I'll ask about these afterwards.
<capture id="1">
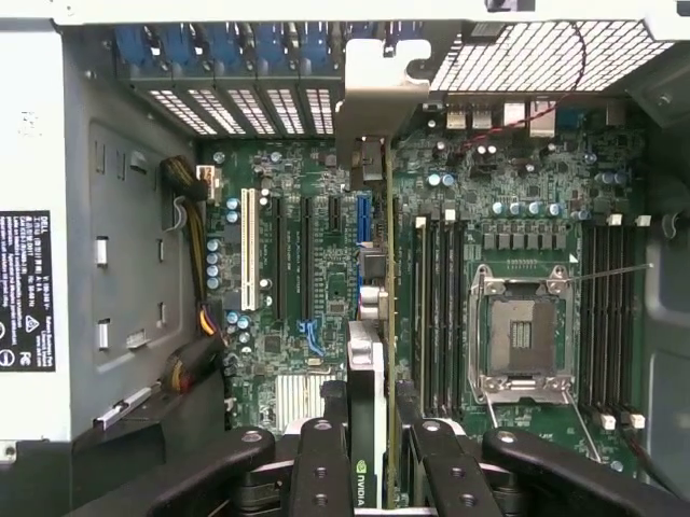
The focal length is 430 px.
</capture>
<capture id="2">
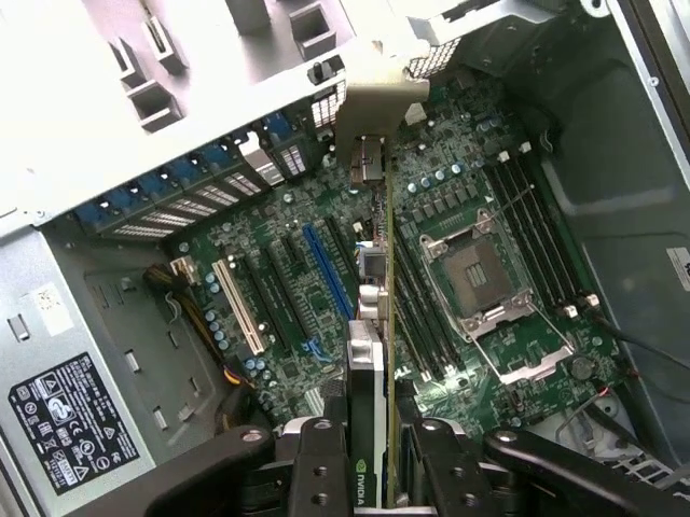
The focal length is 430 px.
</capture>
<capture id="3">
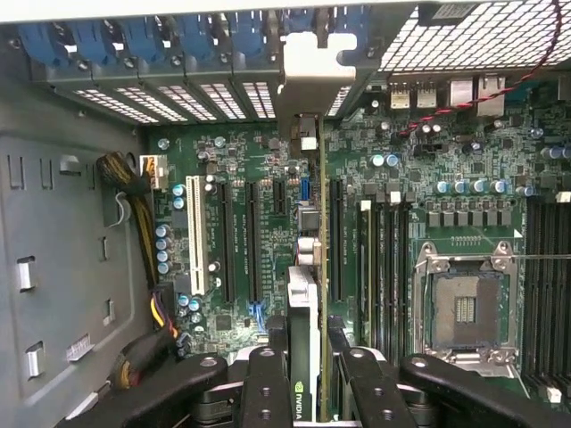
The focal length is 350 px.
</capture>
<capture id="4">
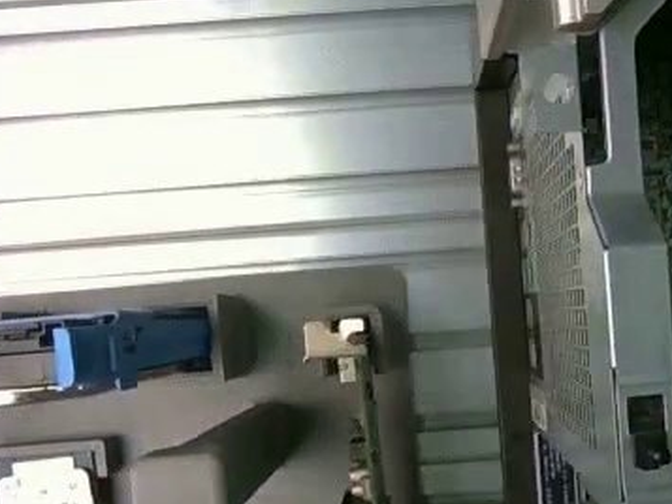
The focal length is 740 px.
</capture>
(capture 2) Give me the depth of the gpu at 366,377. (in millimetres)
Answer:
132
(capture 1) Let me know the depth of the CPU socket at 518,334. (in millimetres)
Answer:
312
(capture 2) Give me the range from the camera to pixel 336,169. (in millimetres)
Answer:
371
